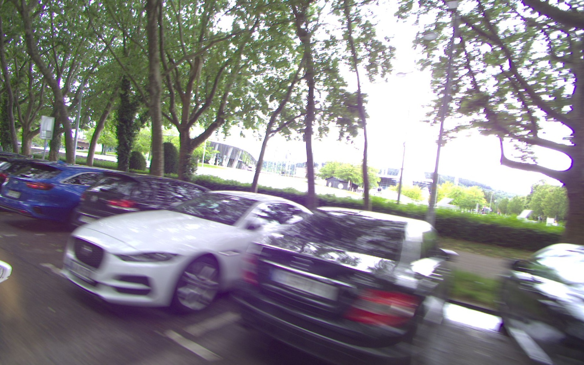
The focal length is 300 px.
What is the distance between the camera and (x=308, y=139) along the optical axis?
335 inches

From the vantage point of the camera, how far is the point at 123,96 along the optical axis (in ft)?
81.0

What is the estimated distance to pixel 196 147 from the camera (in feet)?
69.5

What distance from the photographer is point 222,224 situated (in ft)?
13.1

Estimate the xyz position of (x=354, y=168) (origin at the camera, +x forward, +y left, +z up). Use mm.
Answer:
(72521, -14888, 5240)

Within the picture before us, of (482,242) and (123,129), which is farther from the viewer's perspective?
(123,129)

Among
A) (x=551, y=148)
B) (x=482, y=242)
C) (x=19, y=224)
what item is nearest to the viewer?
(x=19, y=224)

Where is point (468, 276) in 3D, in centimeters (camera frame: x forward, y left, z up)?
(674, -394, -184)

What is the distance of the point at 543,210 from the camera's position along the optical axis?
76.1 metres

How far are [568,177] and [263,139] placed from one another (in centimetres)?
1375

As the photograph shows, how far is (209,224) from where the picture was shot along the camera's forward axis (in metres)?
3.89

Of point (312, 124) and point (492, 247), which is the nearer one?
point (312, 124)

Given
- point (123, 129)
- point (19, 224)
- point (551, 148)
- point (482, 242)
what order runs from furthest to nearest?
1. point (123, 129)
2. point (482, 242)
3. point (551, 148)
4. point (19, 224)

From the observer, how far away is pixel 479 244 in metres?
12.6

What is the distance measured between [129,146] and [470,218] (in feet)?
81.6

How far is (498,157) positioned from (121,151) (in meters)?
25.8

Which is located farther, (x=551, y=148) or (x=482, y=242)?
(x=482, y=242)

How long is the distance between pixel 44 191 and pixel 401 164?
583 inches

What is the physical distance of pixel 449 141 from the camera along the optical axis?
1931 cm

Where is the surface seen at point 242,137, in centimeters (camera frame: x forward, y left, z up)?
(2153, 361, 367)

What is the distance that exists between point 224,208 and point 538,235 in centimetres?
1299

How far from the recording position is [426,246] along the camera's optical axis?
3358mm

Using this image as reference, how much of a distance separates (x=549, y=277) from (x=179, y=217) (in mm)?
4725
